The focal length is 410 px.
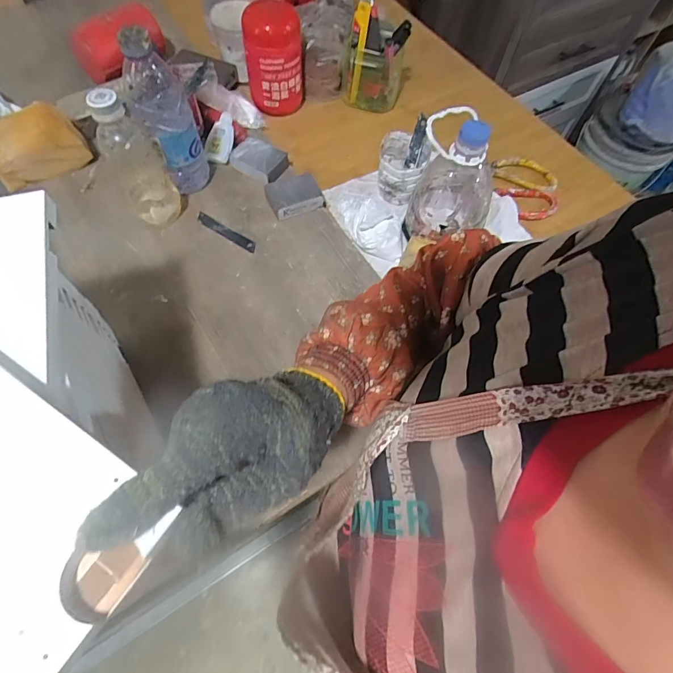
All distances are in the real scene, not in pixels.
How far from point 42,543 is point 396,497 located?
190 millimetres

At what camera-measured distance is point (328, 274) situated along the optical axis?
0.536 meters

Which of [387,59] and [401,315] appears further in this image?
[387,59]

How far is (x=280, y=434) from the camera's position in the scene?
0.708ft

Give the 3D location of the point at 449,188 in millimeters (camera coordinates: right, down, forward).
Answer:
(151, -199, 552)

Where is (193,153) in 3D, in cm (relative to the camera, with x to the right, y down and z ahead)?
(-18.5, -23.7, 53.5)

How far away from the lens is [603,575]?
0.162 m

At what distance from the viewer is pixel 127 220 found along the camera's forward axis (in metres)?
0.558

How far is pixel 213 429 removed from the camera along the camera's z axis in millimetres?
201

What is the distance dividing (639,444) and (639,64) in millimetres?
2702

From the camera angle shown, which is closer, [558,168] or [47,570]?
[47,570]

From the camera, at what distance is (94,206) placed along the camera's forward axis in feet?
1.887

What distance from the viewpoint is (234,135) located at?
60.0cm

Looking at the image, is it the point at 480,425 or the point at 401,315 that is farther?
the point at 401,315

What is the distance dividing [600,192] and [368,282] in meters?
0.419

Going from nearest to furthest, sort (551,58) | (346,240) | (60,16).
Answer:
(346,240) → (60,16) → (551,58)

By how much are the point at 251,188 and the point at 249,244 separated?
0.101m

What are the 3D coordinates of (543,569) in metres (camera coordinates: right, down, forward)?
(0.091, 0.102, 0.180)

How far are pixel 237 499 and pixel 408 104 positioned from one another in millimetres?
748

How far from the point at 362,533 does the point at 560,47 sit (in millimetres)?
1734

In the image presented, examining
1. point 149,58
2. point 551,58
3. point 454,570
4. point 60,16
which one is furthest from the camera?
point 551,58

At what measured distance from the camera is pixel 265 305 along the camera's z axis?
1.676 ft

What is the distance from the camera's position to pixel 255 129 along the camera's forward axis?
0.655 meters
